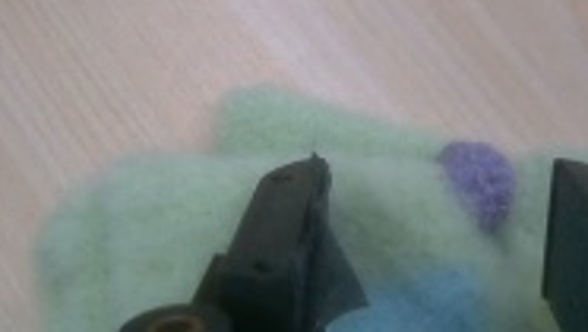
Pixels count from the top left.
<question>How far does the dotted sock at <418, 324> lie from the point of view of this shot (inches)? Round it. Spell it out.</question>
<answer>Four inches</answer>
<question>I need to know if the spot at <153, 137> is closer than 3 inches to the camera. Answer yes or no.</question>
<answer>No</answer>
<question>i need the depth for the spot at <573, 33>
(in inches) Round it. Spell it out.</question>
<answer>Six inches</answer>
<question>How far into the scene is the spot at <295, 150>, counting from the camera (inches)? Round it. Spell it out.</question>
<answer>Five inches</answer>
